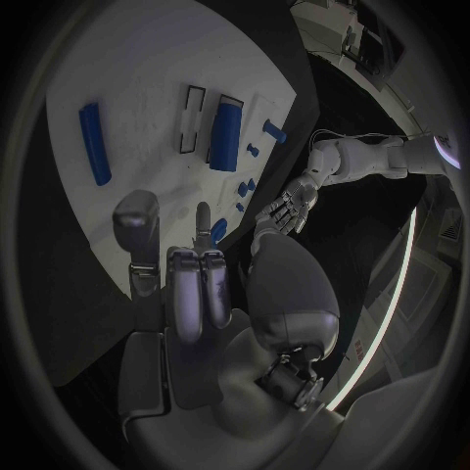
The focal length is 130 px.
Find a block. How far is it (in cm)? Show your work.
Position in the image: (226, 136)
Opposite edges: (221, 171), (229, 97)
Size in the image = sqrt((229 - 221)^2 + (171 - 97)^2) = 74 px
Physical size: about 6.9 cm
Distance = focal length * physical size / size in the image = 130 * 6.9 / 74 = 12.1 cm
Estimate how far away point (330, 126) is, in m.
0.766
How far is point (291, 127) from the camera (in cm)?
31.1
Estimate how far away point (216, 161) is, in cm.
13.9
